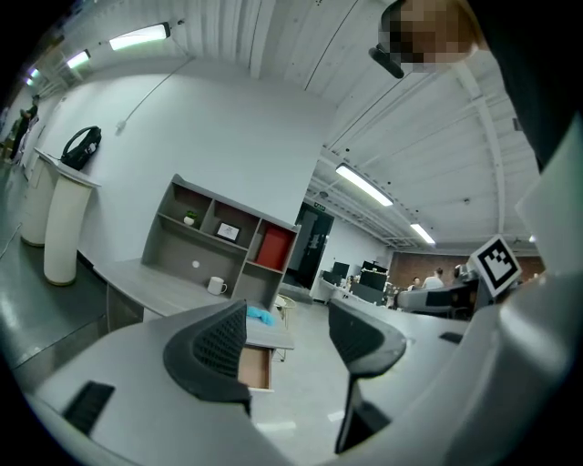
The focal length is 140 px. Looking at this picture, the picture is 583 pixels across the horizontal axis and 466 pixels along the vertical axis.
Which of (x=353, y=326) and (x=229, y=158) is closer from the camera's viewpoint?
(x=353, y=326)

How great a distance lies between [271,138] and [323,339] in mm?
2723

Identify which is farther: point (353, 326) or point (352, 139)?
point (352, 139)

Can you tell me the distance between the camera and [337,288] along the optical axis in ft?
9.597

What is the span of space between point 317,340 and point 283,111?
116.35 inches

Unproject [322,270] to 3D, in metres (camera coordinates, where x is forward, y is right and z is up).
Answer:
(3.947, 0.898, -1.145)

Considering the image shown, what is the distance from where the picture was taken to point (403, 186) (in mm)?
2079

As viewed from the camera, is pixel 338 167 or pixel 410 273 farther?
pixel 410 273

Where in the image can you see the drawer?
(254,363)

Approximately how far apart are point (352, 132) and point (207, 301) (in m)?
2.394

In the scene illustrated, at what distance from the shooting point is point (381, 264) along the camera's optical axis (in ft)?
15.282

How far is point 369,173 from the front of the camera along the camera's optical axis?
2201 millimetres

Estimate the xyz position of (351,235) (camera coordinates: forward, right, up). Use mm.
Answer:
(4322, 1959, -95)

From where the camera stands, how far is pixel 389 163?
1.779 m

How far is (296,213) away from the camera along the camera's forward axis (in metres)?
1.059

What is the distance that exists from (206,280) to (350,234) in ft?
14.124

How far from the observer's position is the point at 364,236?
4.493 m

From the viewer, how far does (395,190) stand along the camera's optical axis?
2.287 m
